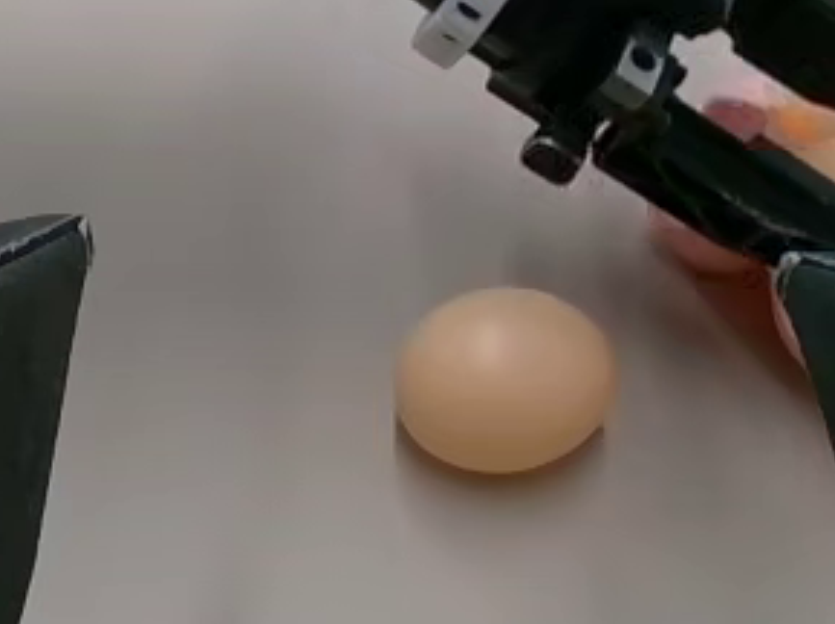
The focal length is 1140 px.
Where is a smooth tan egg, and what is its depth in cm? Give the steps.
Pixel: (504, 371)
Endpoints: (397, 381), (613, 381)
Apparent size = 613 - 397 = 216 px
True size ≈ 4.5 cm
Depth = focal length · true size / apparent size = 1140 · 4.5 / 216 = 23.8 cm
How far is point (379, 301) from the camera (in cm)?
28.1
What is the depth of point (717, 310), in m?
0.297
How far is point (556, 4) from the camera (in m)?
0.241
